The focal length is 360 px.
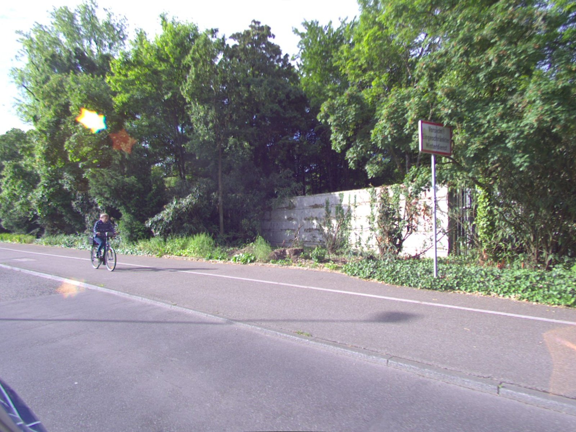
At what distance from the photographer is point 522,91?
21.2 feet

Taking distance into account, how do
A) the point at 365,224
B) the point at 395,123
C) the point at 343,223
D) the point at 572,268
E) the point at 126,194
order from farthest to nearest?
1. the point at 126,194
2. the point at 343,223
3. the point at 365,224
4. the point at 395,123
5. the point at 572,268

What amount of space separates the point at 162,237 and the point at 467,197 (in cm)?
1159

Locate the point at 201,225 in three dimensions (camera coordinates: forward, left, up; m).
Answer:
(13.94, 3.34, -0.36)

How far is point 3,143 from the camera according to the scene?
33.5 metres

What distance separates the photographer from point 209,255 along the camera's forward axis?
10.5m

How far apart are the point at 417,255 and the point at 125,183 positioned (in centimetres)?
1424

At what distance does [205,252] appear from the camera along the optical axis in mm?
11400

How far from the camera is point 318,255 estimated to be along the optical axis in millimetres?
9605

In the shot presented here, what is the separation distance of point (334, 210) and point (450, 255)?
9.19 m

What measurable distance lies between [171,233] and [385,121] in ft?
34.1

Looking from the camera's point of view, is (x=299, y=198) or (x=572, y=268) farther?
(x=299, y=198)

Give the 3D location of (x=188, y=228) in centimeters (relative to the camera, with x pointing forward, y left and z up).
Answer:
(1400, 386, -46)

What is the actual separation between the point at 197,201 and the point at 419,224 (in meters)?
10.4

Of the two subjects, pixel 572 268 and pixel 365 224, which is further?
pixel 365 224

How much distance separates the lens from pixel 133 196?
17040mm

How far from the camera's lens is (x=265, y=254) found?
10205 millimetres

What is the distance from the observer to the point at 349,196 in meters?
15.5

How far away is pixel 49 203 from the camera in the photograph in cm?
2212

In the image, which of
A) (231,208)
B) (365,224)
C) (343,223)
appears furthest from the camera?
(231,208)

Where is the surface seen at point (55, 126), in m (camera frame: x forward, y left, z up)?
(21.05, 13.64, 5.08)

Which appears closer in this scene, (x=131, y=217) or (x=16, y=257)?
(x=16, y=257)

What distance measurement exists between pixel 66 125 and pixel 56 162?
2.58 m
